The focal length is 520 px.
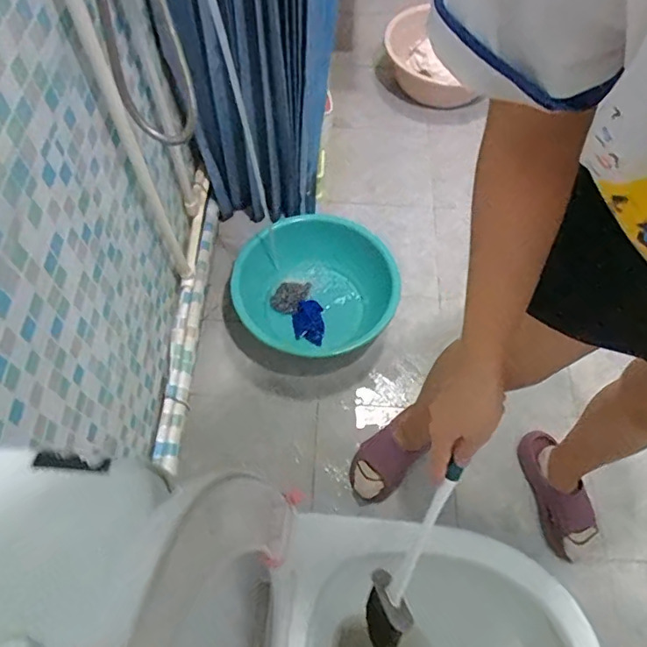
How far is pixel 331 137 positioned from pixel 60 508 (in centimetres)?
136.2

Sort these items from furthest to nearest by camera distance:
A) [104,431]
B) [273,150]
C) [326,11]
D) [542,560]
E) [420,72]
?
1. [420,72]
2. [273,150]
3. [542,560]
4. [326,11]
5. [104,431]

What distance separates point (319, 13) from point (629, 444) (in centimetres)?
94.2

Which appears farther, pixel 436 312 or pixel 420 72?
pixel 420 72

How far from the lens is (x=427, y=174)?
5.055 ft

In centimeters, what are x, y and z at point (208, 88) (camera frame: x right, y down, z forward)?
(-24.6, -50.1, 110.7)

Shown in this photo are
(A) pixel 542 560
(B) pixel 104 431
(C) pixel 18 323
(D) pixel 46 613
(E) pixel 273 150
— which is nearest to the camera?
(D) pixel 46 613

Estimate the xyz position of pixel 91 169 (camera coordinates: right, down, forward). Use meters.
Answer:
(-0.341, -0.226, 0.762)

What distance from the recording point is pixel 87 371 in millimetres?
771

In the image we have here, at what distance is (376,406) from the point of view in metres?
1.21

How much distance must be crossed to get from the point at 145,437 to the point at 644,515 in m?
1.06

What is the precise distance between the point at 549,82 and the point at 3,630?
20.11 inches

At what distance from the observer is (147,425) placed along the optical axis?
3.436 ft

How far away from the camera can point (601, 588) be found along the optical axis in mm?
1048

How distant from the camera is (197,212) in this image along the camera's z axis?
4.147 ft

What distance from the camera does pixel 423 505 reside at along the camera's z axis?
106.6 centimetres

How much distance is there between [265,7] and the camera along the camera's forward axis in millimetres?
926

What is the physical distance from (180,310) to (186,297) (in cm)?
3.4

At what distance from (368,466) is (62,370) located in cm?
63.5

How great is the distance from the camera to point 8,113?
0.56 meters

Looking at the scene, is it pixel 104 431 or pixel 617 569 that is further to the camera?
pixel 617 569

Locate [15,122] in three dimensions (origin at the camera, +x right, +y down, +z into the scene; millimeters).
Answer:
(-341, -223, 574)
